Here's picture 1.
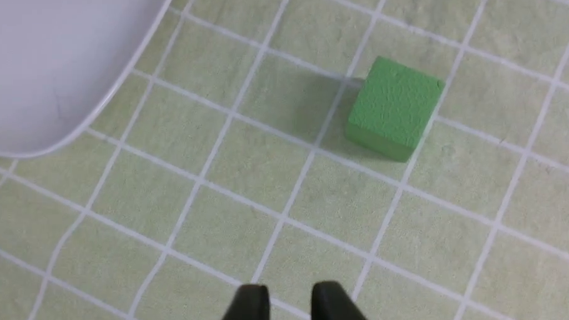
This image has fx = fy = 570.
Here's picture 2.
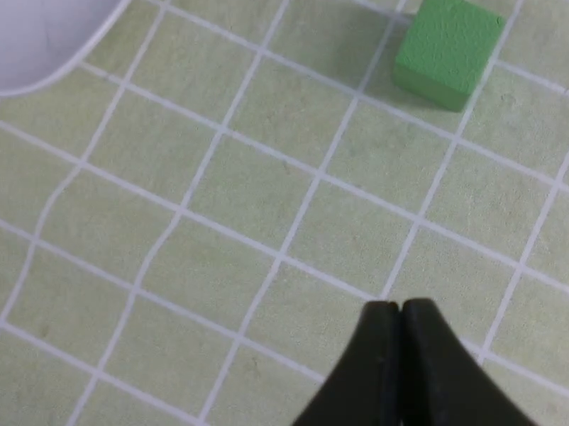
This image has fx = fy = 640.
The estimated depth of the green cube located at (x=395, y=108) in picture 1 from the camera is 11 inches.
